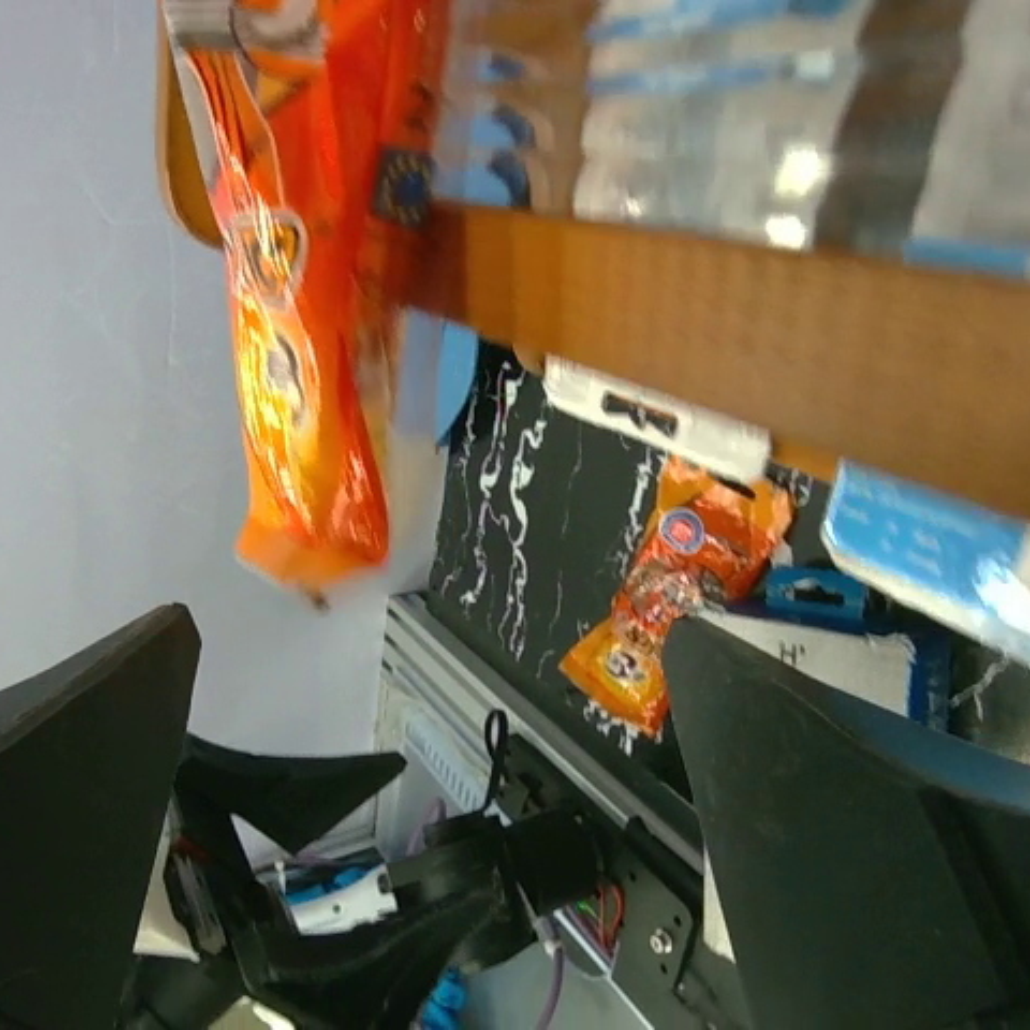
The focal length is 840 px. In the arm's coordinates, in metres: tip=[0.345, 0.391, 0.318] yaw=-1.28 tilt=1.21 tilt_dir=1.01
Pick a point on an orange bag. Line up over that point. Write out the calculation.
Orange bag: pixel (325, 112)
Going straight down, the gripper lands at: (846, 578)
Gap right in the image ≈ 0.007 m, ignoring height (the point only appears left of the landing spot because of the viewpoint)
Gap up in the image ≈ 0.083 m
Image right, in the arm's axes = (cos(yaw), sin(yaw)) = (cos(-1.28), sin(-1.28)) = (0.287, -0.958)
Image up, in the arm's axes = (-sin(yaw), cos(yaw)) = (0.958, 0.287)
Move = gap right * image right + gap up * image up = 0.007 * (0.287, -0.958) + 0.083 * (0.958, 0.287) = (0.082, 0.017) m
Target = tip + move = (0.345, 0.391) + (0.082, 0.017) = (0.427, 0.408) m
Distance to move = sqrt(0.082^2 + 0.017^2) = 0.084 m
Lined up to begin with (within 0.02 m)? 0.084 >= 0.02, so no
